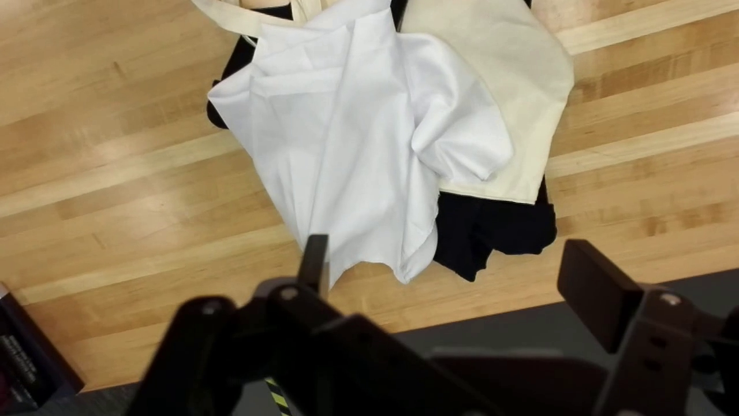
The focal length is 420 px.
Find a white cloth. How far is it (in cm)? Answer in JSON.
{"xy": [358, 110], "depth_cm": 37.4}
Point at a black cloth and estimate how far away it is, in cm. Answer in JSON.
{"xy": [483, 226], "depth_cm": 46.8}
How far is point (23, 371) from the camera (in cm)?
60.1
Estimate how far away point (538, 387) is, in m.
0.085
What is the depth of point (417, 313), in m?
0.573
